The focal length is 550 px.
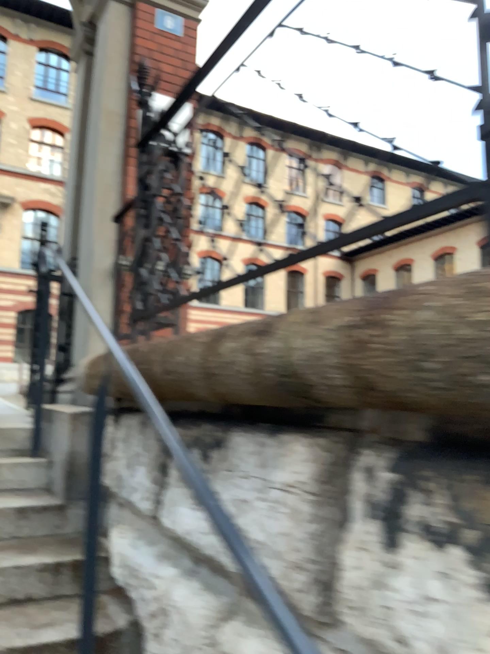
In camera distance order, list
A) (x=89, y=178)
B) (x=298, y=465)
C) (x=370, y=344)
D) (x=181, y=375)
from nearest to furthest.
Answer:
(x=370, y=344), (x=298, y=465), (x=181, y=375), (x=89, y=178)

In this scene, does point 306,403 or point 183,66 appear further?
point 183,66

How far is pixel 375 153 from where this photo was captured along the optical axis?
1105mm

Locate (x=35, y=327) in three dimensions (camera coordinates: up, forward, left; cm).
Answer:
(-4, 294, 112)

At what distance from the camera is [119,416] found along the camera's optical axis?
2.19 meters

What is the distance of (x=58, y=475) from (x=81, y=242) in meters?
2.07

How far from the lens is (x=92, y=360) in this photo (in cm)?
182

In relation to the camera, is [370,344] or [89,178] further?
[89,178]

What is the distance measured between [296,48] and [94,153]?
3.02 metres

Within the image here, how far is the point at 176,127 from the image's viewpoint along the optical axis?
2.17 meters

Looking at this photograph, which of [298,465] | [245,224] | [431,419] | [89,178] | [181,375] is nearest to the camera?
[431,419]

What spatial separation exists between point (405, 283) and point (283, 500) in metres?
0.50

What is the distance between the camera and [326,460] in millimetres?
1061

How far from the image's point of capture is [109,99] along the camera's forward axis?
398 cm

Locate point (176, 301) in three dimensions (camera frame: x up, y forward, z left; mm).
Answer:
(66, 1975, 245)

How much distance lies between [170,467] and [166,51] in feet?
11.4

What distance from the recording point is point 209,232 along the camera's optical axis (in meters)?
1.77

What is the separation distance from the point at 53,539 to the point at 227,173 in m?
1.59

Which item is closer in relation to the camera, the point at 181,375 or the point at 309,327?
the point at 309,327

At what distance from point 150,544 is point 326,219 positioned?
3.99 ft

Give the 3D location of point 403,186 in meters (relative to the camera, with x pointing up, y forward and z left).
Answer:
(0.25, 1.03, -0.30)

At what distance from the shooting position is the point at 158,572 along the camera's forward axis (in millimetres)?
1649

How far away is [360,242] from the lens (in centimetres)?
112
